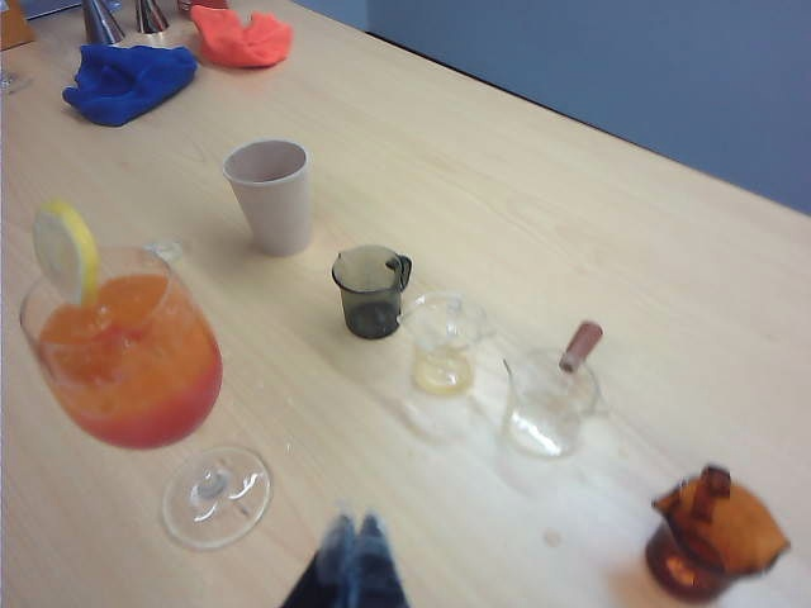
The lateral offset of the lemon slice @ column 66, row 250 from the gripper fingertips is 0.147 metres to the left.
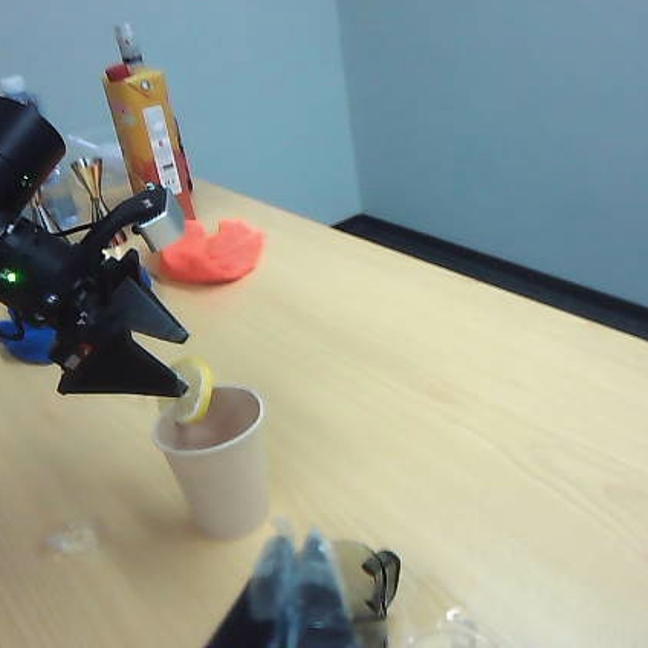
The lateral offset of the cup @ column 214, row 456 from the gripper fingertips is 0.095 metres to the left.
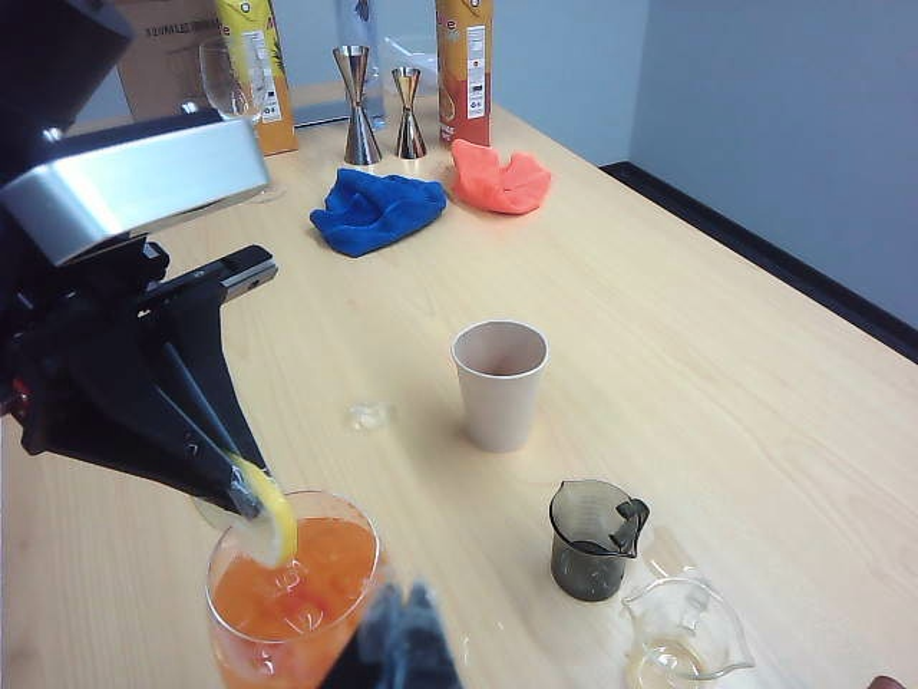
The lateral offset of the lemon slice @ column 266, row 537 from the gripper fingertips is 0.068 metres to the left.
